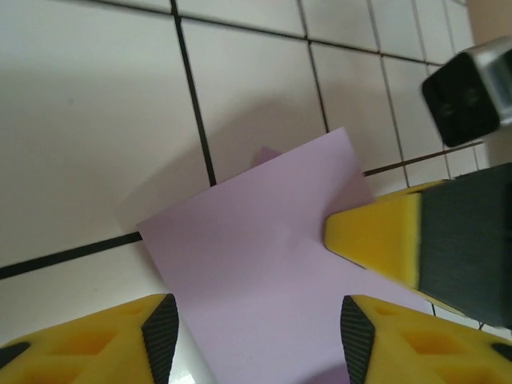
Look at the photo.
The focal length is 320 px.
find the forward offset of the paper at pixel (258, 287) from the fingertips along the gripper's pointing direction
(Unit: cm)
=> 3.7 cm
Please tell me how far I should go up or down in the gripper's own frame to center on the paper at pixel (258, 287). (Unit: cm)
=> Down 2.6 cm
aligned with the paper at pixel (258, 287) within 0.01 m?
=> No
